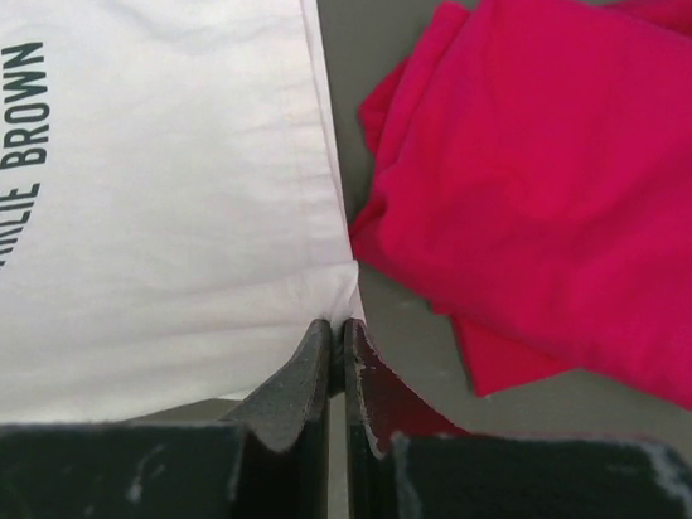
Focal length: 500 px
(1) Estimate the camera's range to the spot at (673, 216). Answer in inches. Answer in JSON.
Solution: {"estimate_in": 10.1}
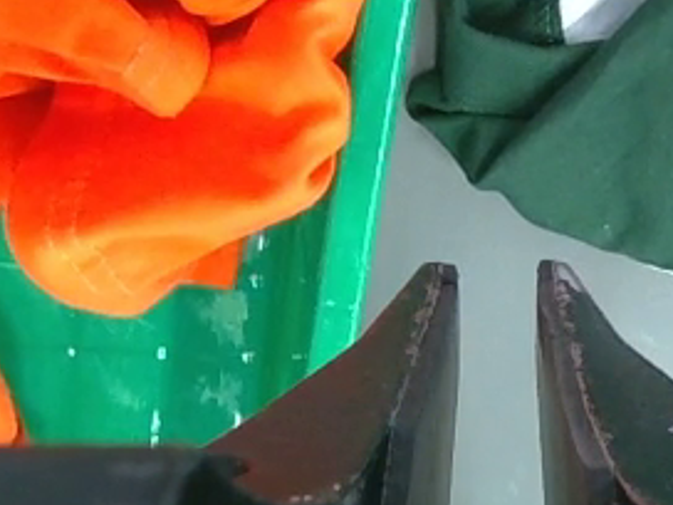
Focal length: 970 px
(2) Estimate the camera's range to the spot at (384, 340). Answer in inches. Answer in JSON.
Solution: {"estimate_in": 4.3}
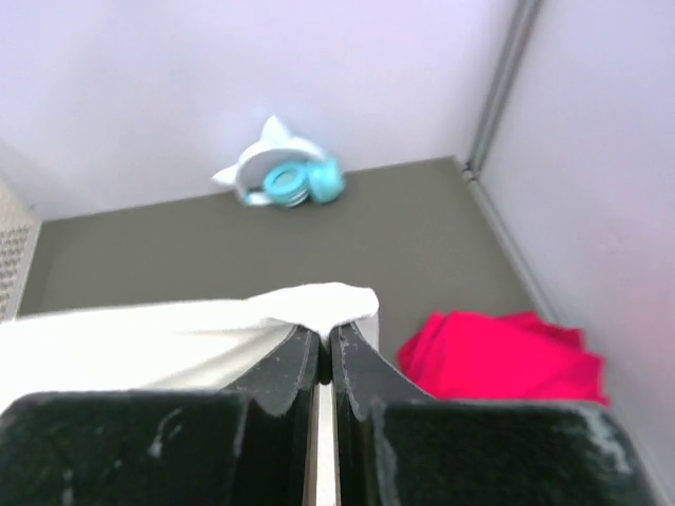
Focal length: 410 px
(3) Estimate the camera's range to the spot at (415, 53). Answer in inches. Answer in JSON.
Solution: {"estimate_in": 25.8}
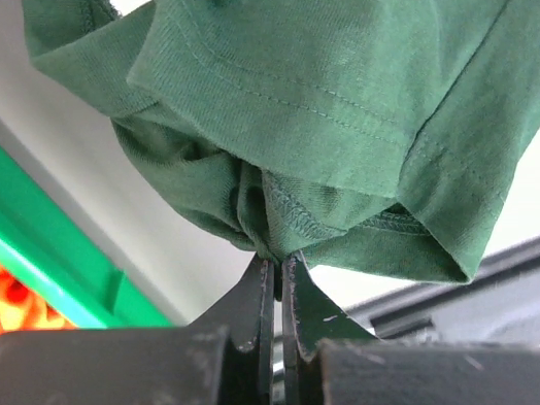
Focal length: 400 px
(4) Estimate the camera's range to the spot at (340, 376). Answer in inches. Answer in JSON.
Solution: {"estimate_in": 1.2}
